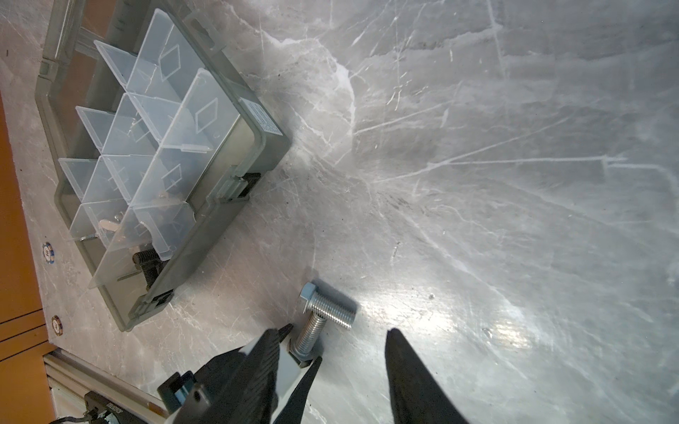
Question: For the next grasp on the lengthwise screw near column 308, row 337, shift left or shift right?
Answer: Left.

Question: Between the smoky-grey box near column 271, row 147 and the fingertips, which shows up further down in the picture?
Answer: The fingertips.

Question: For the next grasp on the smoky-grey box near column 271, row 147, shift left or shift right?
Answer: Left.

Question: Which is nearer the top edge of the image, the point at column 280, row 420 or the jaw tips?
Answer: The jaw tips.

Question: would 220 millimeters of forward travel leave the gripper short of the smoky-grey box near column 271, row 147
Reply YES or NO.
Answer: NO.

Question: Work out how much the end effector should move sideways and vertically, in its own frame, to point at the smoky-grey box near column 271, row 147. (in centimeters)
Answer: Left by 4.4 centimeters / up by 4.2 centimeters.

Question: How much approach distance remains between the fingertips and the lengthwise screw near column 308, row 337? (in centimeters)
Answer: Approximately 7.9 centimeters.

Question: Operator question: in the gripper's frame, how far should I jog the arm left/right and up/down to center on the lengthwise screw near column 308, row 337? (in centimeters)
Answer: Left by 1.9 centimeters / down by 10.6 centimeters.

